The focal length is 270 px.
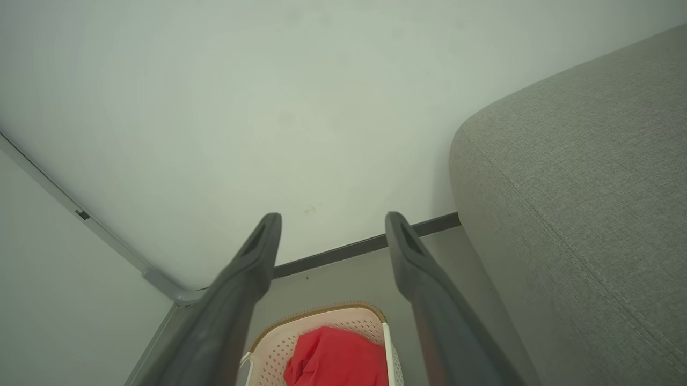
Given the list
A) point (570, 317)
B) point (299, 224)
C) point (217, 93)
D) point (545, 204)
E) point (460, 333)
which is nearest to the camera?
point (460, 333)

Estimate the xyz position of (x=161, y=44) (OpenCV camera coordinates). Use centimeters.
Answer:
(-36.0, -33.4, 49.2)

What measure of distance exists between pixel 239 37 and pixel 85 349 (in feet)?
2.865

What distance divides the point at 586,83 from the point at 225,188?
74.4 centimetres

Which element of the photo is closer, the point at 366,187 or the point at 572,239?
the point at 572,239

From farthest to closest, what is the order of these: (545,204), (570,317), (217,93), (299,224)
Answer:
1. (299,224)
2. (217,93)
3. (545,204)
4. (570,317)

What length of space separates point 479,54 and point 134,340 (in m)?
1.169

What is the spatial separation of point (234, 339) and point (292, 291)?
0.791 m

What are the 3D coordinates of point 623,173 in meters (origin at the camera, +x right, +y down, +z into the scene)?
(0.252, -0.038, 0.224)

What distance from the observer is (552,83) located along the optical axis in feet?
1.299

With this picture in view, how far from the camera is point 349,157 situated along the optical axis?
2.032ft

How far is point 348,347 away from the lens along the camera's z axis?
0.491 metres

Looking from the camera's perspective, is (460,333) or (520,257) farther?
(520,257)

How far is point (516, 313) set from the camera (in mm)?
349

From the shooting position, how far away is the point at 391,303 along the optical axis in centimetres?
63.6

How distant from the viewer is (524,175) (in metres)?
0.301

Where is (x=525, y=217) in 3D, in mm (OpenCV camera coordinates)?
(195, 3, 280)

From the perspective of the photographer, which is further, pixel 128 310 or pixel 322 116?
pixel 128 310

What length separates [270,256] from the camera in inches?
3.64

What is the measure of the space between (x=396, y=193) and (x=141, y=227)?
0.777 metres

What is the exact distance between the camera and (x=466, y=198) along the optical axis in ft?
1.484

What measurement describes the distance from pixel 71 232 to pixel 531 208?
1076mm

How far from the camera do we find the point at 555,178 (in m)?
0.269
